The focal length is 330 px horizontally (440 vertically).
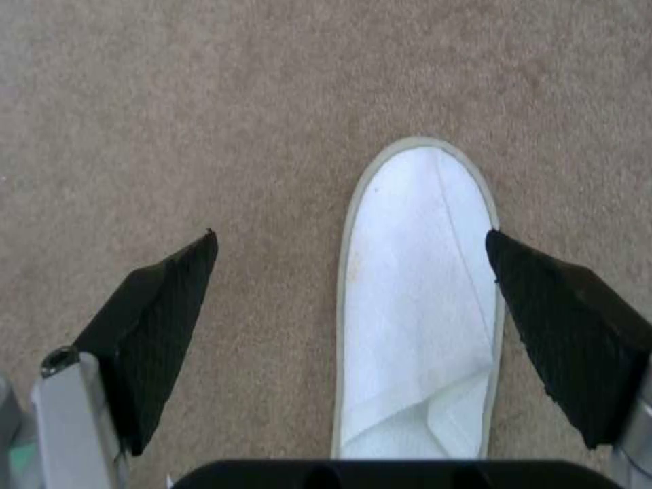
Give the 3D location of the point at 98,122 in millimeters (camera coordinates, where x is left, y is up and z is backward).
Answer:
(208, 84, -303)

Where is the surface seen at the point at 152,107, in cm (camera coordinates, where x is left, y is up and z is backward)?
(15.7, 9.4, -30.3)

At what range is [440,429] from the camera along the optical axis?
0.193 m

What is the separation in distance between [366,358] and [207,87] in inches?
9.11

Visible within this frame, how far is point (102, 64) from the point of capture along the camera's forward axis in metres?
0.321

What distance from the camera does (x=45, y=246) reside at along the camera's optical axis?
279mm

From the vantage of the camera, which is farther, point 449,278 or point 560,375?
point 449,278

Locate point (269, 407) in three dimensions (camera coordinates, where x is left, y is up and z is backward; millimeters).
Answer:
(37, -85, -227)

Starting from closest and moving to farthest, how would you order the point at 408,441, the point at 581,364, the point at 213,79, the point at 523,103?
the point at 581,364 < the point at 408,441 < the point at 523,103 < the point at 213,79

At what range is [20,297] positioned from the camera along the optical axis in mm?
270

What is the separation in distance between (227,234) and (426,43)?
210 mm

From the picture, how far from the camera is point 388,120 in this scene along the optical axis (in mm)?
271

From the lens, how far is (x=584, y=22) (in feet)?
0.892

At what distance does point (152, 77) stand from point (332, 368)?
262 mm

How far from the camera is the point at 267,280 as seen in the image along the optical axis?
0.823ft

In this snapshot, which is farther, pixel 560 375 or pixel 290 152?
pixel 290 152

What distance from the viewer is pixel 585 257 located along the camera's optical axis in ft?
0.729

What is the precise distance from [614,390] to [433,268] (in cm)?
14.1

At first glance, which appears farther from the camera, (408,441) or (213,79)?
(213,79)

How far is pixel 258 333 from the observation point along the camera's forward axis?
241 mm

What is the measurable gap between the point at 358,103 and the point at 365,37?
53 mm

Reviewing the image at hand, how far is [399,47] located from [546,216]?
0.158m

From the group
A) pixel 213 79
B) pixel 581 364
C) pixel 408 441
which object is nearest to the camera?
pixel 581 364
